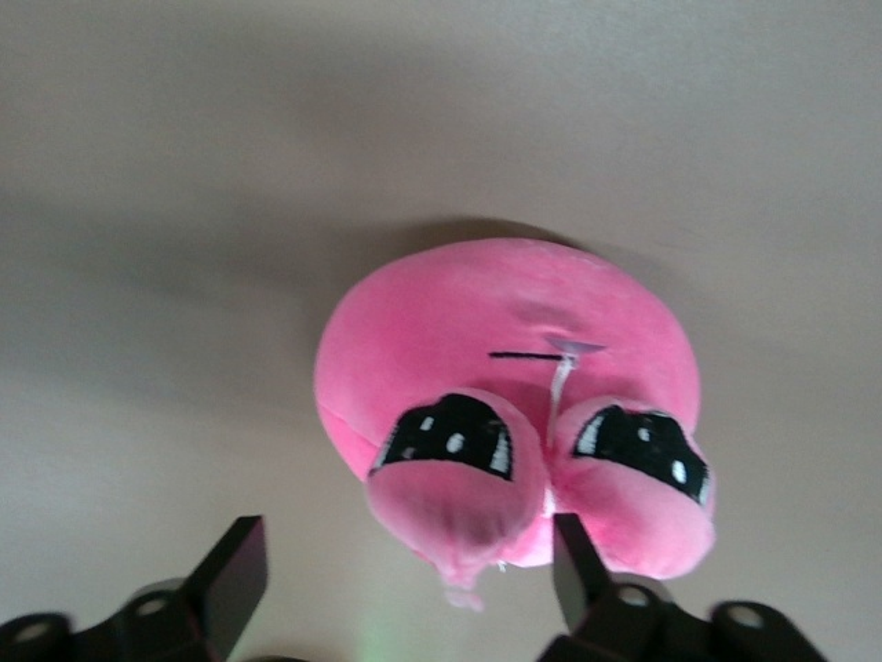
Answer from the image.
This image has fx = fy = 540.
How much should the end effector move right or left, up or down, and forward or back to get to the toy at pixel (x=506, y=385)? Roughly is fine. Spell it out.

three centimetres right, four centimetres up, three centimetres forward

